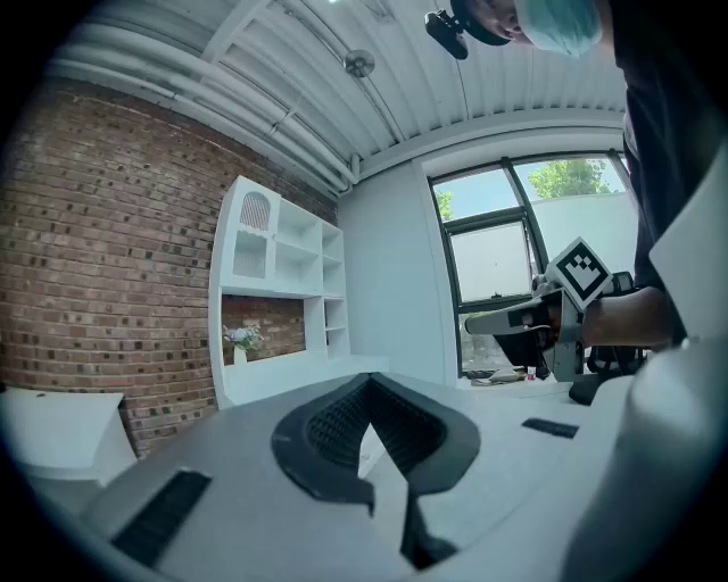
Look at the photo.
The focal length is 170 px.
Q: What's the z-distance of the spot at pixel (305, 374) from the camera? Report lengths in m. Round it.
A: Approximately 0.97 meters.
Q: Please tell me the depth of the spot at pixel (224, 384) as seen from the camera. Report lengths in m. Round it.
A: Approximately 0.61 meters.
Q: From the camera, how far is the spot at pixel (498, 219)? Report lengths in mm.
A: Approximately 1427 millimeters.
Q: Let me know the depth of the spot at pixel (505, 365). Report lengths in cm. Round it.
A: Approximately 136 centimeters.
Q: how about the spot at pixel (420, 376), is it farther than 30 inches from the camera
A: Yep.
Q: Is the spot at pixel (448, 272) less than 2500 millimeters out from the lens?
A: Yep.
